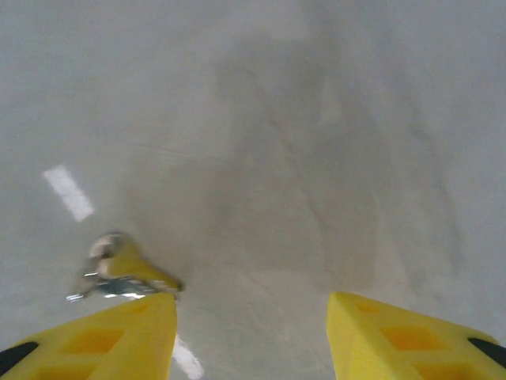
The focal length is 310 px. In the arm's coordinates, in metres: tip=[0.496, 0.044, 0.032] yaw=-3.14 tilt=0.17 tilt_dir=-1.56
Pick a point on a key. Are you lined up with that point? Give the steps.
Key: at (118, 275)
Going straight down, the gripper lands at: (250, 289)
Gap right in the picture ≈ -0.044 m
Gap up in the picture ≈ 0.005 m
Picture right, in the arm's axes = (cos(yaw), sin(yaw)) = (cos(-3.14), sin(-3.14)) = (-1.000, -0.002)
Picture up, in the arm's axes = (-sin(yaw), cos(yaw)) = (0.002, -1.000)
Move = gap right · picture right + gap up · picture up = -0.044 · (-1.000, -0.002) + 0.005 · (0.002, -1.000) = (0.044, -0.005) m
Goal = tip + move = (0.496, 0.044) + (0.044, -0.005) = (0.540, 0.039) m
Length of the move = √(0.044² + (-0.005)²) = 0.044 m
Lined up (within 0.02 m)? 0.044 ≥ 0.02, so no
